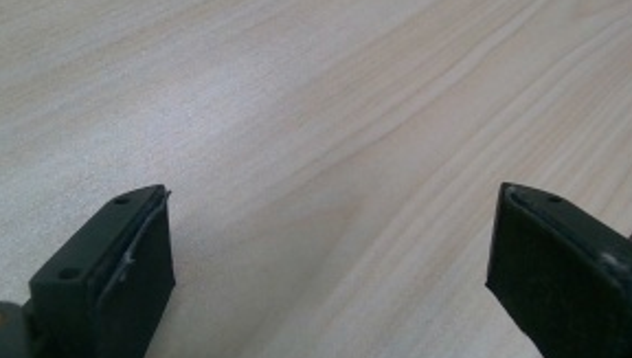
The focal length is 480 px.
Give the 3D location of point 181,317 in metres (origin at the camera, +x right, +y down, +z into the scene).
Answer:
(-0.032, 0.033, 0.112)

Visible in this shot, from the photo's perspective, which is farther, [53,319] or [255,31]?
[255,31]

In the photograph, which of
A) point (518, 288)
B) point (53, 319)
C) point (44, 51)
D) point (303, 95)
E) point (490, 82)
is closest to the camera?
point (53, 319)

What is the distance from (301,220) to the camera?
0.431ft

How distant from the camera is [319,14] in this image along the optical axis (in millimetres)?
156

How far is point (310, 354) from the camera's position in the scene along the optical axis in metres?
0.121

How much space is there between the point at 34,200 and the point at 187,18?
0.067 m

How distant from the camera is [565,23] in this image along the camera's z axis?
0.201m

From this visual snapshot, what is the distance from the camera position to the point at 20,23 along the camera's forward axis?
0.391ft

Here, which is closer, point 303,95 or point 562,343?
point 562,343

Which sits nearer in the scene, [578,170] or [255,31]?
[255,31]

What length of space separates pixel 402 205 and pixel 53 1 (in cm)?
11.4

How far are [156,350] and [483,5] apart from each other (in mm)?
166

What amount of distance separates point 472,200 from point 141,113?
10.4 centimetres

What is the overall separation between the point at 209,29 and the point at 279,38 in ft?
0.071

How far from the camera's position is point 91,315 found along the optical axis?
0.201 ft

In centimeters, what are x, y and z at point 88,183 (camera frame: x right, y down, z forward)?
(-5.6, 0.1, 11.4)

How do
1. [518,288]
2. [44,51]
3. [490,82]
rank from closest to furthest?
1. [518,288]
2. [44,51]
3. [490,82]

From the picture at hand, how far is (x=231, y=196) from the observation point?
126 mm

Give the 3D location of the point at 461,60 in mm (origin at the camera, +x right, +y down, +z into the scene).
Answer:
(52, -42, 173)

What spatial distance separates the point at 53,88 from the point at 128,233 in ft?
0.212

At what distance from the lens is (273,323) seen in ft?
0.394

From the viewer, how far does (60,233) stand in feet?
0.354
